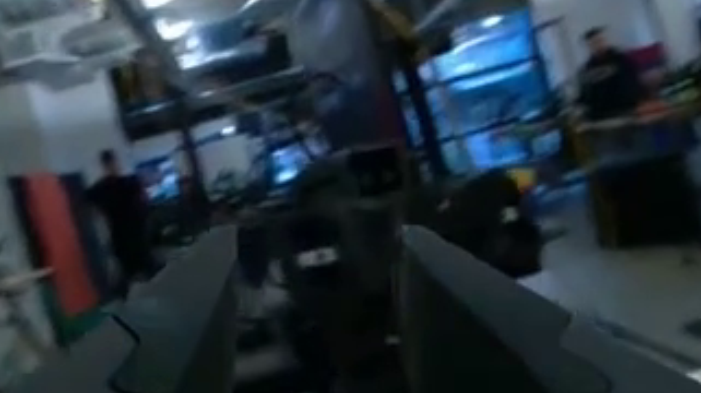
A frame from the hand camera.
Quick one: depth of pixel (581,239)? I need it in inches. It's 206.4 in away.
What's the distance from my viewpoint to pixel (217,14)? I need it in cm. It's 534.4 cm away.
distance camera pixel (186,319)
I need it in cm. Roughly 7.4 cm from the viewpoint.
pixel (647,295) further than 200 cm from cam Yep.
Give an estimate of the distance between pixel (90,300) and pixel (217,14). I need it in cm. Estimated: 244.1 cm.
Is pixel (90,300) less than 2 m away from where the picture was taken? Nope.
